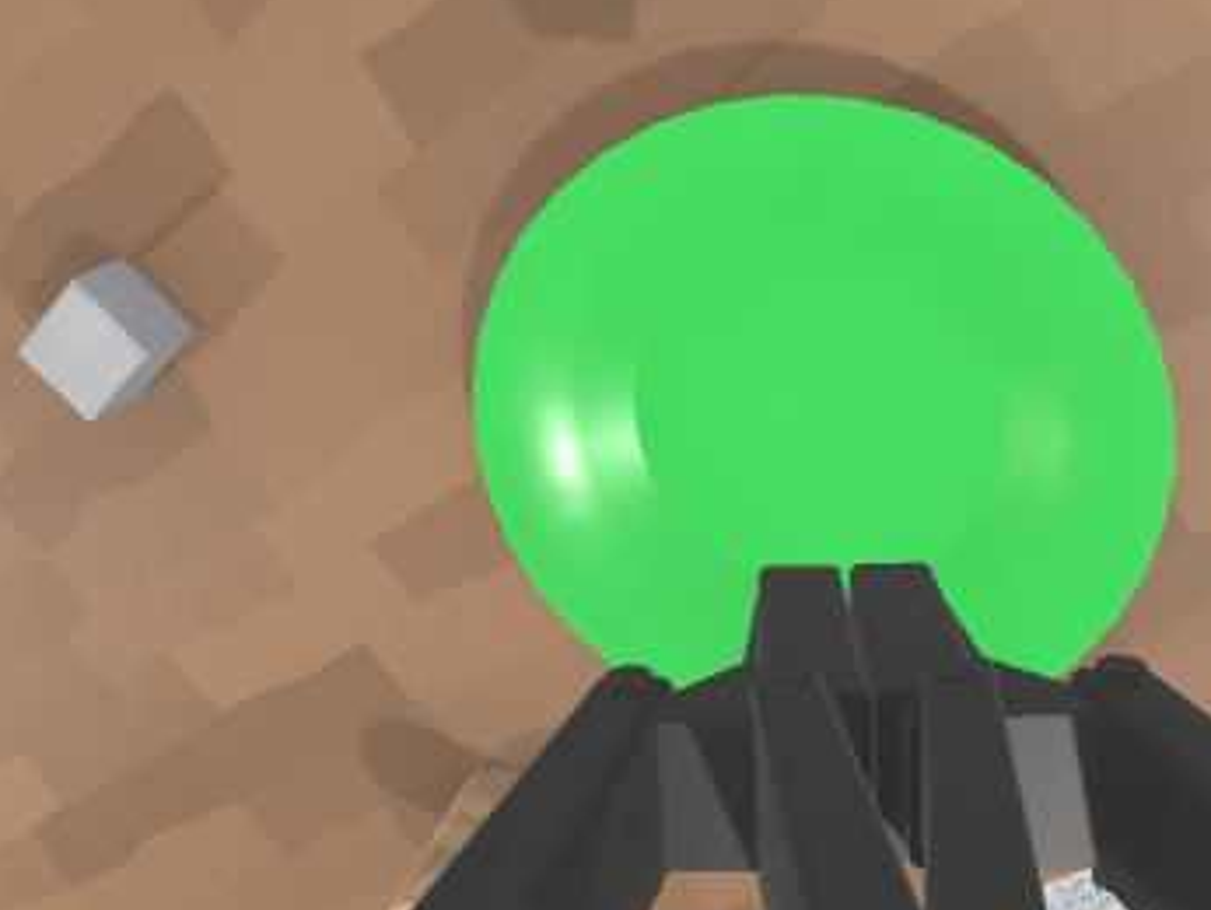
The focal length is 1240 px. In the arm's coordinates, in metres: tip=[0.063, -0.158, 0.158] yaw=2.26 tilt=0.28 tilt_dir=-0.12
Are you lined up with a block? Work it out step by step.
Block: at (103, 337)
Spot straight below the gripper: (927, 280)
Gap right in the picture: about -0.214 m
Gap up in the picture: about -0.017 m
Picture right, in the arm's axes = (cos(yaw), sin(yaw)) = (cos(2.26), sin(2.26)) = (-0.636, 0.772)
Picture up, in the arm's axes = (-sin(yaw), cos(yaw)) = (-0.772, -0.636)
Move = gap right * picture right + gap up * picture up = -0.214 * (-0.636, 0.772) + (-0.017) * (-0.772, -0.636) = (0.149, -0.154) m
Goal = tip + move = (0.063, -0.158) + (0.149, -0.154) = (0.212, -0.312) m
Distance to move = sqrt(0.149^2 + (-0.154)^2) = 0.214 m
Lined up (within 0.02 m)? 0.214 >= 0.02, so no
